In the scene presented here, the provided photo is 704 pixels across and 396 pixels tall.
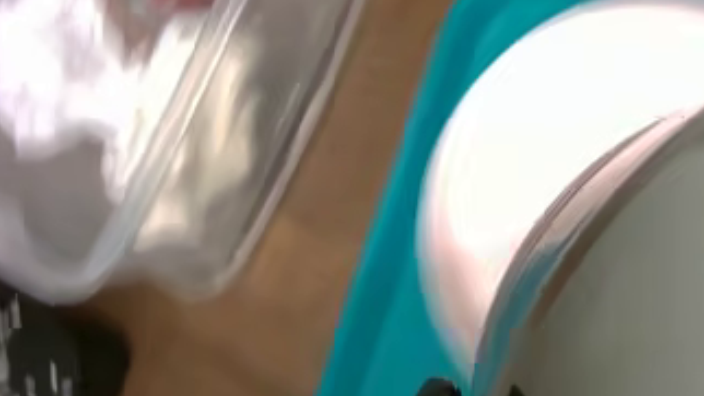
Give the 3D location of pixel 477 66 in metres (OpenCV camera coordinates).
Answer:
(0.059, -0.061, 0.322)

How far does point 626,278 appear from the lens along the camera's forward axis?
0.12m

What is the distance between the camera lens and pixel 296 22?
14.04 inches

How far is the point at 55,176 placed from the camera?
39.8 cm

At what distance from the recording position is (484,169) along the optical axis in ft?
1.01

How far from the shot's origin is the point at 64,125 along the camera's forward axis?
0.36 m

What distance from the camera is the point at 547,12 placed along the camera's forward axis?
315 millimetres

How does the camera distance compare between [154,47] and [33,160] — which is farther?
[33,160]

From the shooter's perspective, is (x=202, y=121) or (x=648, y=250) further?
(x=202, y=121)

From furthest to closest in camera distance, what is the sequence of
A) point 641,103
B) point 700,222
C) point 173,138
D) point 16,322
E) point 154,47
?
point 16,322, point 154,47, point 641,103, point 173,138, point 700,222

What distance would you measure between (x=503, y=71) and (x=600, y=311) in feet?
0.66

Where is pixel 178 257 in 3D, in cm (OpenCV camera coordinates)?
(-7.6, 2.6, 34.0)

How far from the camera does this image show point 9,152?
1.353 feet

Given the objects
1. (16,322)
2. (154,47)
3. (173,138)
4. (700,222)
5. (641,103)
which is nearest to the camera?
(700,222)

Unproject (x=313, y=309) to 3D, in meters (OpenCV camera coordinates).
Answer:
(-0.016, 0.052, 0.342)

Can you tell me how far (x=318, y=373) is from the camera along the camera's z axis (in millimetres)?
338

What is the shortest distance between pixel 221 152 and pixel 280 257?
0.06 meters

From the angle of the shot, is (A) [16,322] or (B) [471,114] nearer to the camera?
(B) [471,114]

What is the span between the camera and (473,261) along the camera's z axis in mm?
307

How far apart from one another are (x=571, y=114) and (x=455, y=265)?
0.08 m

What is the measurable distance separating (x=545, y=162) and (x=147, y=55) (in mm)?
181

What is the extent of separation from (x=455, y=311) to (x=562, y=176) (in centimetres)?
7.4
